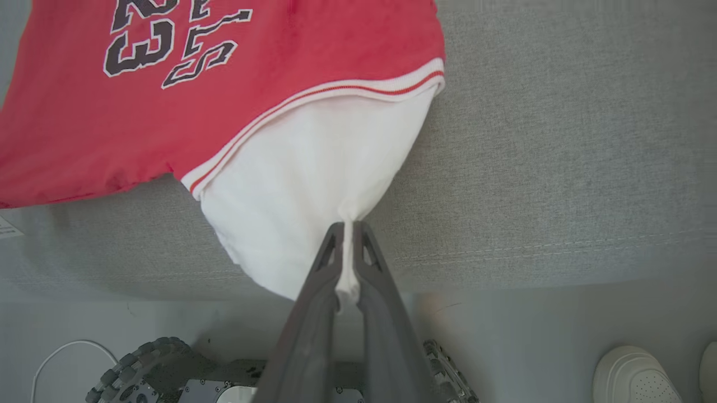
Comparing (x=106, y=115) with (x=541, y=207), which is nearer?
(x=541, y=207)

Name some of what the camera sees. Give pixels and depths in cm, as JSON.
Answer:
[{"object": "white sleeve", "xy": [313, 184], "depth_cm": 13.7}]

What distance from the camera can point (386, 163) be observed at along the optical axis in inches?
5.15

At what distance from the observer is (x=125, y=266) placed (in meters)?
0.237

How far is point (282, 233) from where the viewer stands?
0.140 metres

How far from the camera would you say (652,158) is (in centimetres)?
16.8

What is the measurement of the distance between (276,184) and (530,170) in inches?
6.43

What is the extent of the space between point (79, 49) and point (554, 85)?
40.8cm

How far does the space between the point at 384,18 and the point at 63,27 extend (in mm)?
324

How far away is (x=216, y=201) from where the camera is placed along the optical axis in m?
0.154

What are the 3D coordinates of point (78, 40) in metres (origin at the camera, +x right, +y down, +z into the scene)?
(-0.268, -0.176, 0.244)

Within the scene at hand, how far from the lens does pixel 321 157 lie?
0.456 feet

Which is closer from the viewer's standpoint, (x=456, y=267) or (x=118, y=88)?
(x=456, y=267)

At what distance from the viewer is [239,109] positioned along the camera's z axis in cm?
18.1

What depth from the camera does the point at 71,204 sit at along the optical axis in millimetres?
243

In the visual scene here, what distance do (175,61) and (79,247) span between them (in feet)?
0.621

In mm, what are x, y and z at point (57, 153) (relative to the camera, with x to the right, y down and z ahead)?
(-257, -60, 222)

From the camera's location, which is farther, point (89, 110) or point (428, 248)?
point (89, 110)
